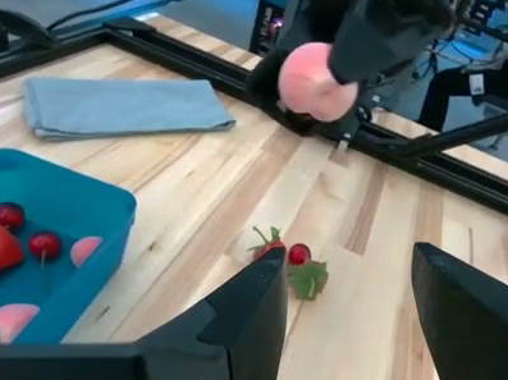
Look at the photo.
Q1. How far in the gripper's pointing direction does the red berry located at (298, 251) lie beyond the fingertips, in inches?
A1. Estimated 10.5 inches.

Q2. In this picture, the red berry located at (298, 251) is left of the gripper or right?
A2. left

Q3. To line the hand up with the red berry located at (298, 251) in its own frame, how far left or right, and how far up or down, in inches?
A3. In the gripper's frame, pointing the fingers straight at the red berry located at (298, 251) calls for a shift of 0.9 inches left and 5.5 inches down.

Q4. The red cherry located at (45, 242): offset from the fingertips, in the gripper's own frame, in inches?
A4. You'd move 8.8 inches left, 3.8 inches down and 7.8 inches forward.

